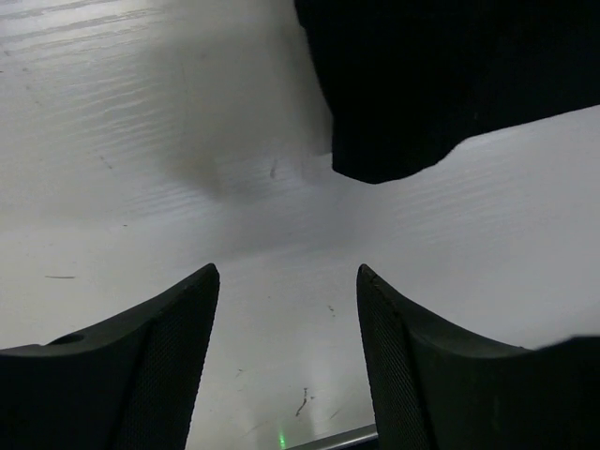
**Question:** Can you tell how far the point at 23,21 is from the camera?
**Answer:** 4.7 inches

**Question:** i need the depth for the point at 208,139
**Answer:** 6.0 inches

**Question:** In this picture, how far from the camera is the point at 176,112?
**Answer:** 5.7 inches

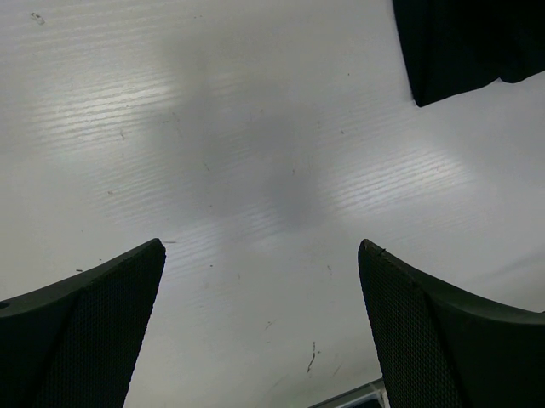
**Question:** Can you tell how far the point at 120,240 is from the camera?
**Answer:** 10.2 inches

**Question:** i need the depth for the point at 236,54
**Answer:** 9.2 inches

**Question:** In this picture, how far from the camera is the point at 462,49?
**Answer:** 10.2 inches

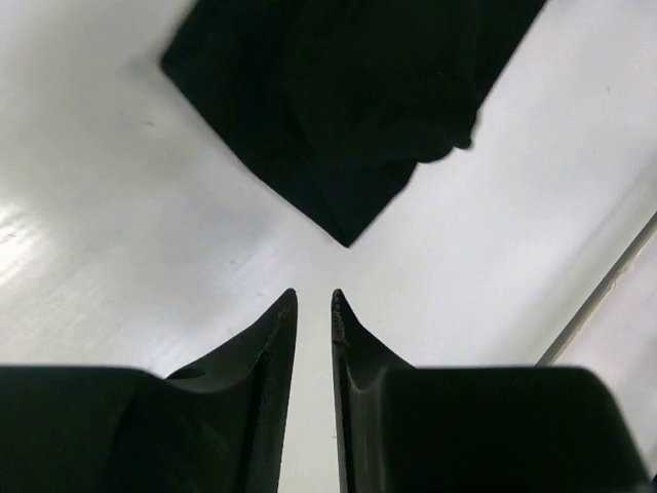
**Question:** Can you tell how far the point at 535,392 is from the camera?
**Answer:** 1.3 inches

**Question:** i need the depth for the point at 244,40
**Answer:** 7.4 inches

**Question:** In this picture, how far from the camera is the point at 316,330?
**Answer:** 10.5 inches

